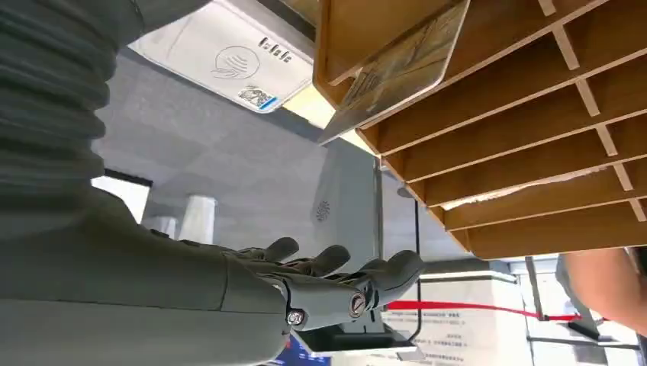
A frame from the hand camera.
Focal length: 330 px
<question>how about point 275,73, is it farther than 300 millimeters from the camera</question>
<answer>No</answer>
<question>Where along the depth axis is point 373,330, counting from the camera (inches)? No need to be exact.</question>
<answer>49 inches</answer>
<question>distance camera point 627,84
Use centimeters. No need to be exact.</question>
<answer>14 centimeters</answer>
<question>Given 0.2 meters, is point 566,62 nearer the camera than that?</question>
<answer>Yes</answer>
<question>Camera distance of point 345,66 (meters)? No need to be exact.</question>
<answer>0.17 meters</answer>
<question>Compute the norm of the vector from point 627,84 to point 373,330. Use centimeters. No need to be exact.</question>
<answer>126 centimeters</answer>
